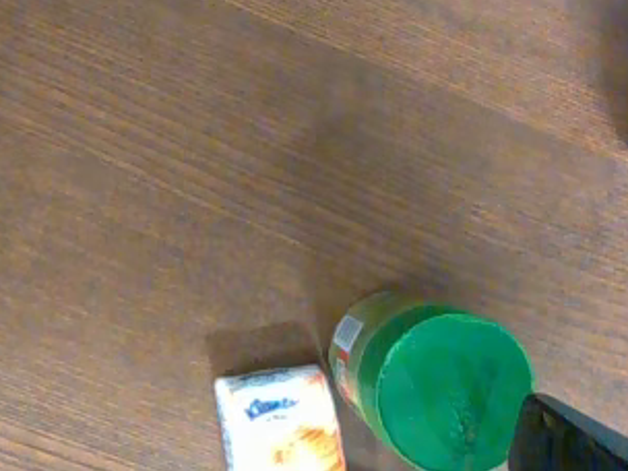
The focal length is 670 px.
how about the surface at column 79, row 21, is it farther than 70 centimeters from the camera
no
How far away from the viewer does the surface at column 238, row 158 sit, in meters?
Roughly 0.350 meters.
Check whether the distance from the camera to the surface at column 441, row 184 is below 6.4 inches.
no
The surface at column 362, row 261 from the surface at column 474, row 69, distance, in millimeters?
Around 119 millimeters, point to point.
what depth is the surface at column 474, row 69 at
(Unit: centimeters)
37.6 centimeters, roughly.
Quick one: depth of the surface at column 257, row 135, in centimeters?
Roughly 35.2 centimeters from the viewpoint.
